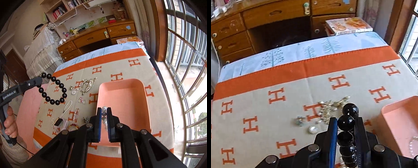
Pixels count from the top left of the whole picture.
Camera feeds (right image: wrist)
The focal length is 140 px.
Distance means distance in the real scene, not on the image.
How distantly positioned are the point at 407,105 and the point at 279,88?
1.141 feet

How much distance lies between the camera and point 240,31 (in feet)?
2.932

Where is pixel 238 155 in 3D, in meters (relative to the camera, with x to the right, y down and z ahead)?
(-0.198, 0.169, 0.270)

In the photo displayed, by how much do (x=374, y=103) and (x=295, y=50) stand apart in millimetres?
322

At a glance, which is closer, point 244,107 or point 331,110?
point 331,110

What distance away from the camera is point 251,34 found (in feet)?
3.117

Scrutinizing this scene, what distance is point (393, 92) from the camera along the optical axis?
32.9 cm

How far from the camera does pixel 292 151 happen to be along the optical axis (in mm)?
271

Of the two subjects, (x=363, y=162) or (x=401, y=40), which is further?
(x=401, y=40)

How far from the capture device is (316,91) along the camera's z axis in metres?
0.361

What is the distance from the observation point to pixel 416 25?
27.41 inches

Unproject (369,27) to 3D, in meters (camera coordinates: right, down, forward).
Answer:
(0.323, -0.351, 0.742)

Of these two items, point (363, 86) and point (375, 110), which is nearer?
point (375, 110)

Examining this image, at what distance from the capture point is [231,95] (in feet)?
1.267

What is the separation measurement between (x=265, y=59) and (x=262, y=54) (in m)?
0.038

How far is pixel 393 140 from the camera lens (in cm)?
22.2

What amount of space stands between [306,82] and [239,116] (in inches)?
8.53
